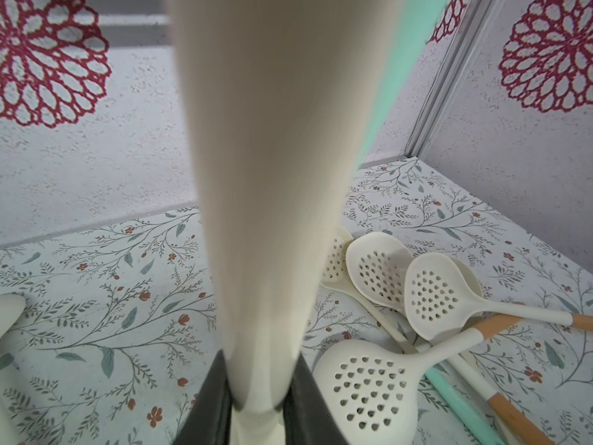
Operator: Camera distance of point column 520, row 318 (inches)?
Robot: Roughly 15.6 inches from the viewpoint.
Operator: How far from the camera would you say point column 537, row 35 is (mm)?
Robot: Maybe 513 millimeters.
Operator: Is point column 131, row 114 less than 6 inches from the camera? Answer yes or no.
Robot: No
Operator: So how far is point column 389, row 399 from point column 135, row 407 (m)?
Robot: Somewhere around 0.276 meters.
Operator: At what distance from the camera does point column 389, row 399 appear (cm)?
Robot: 27.8 centimeters from the camera.
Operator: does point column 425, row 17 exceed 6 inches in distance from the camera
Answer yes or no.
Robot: No
